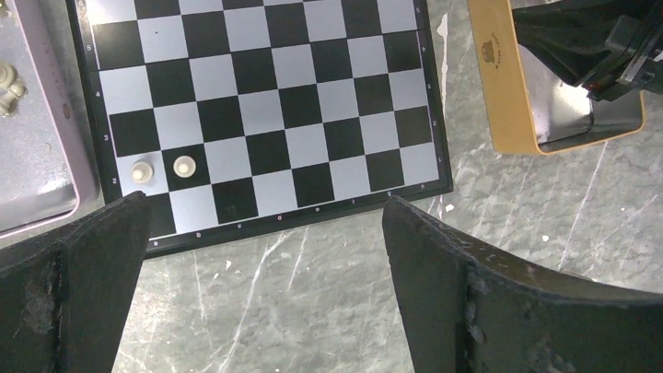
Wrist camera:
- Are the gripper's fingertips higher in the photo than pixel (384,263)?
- Yes.
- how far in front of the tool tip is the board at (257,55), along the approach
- The board at (257,55) is 0.17 meters ahead.
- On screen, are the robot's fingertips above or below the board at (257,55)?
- The robot's fingertips appear below the board at (257,55) in the photo.
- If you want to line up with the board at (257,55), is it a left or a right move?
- I'd say left.
